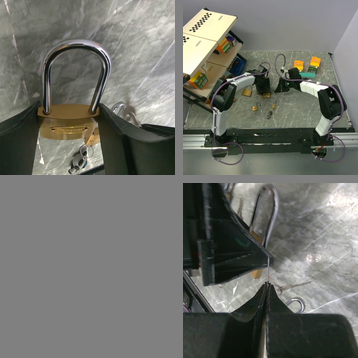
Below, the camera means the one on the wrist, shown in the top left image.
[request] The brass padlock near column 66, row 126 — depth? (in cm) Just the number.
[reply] 12.1
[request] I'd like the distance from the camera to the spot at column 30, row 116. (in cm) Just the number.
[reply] 10.0
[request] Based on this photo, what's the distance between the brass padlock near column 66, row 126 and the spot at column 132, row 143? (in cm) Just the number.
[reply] 7.6
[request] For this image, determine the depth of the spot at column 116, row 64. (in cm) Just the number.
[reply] 16.1
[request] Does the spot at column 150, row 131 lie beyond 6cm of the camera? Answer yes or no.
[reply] Yes.
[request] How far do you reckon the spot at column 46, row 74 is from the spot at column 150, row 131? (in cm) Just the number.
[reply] 10.7
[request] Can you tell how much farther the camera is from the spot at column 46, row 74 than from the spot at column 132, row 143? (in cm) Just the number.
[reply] 3.6
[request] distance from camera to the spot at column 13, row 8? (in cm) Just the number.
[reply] 9.0
